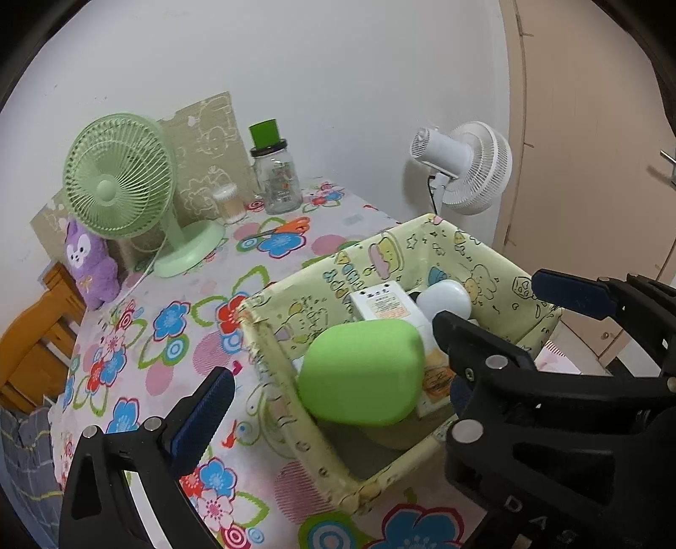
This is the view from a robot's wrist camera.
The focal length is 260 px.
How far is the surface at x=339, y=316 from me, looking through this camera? About 232 millimetres from the camera.
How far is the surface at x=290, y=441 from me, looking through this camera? About 112 millimetres from the camera.
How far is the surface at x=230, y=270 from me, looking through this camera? About 388 millimetres from the camera.
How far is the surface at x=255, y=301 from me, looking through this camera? About 184 millimetres from the camera.
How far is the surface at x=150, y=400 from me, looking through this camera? About 240 millimetres from the camera.
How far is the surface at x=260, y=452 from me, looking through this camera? About 194 millimetres from the camera.
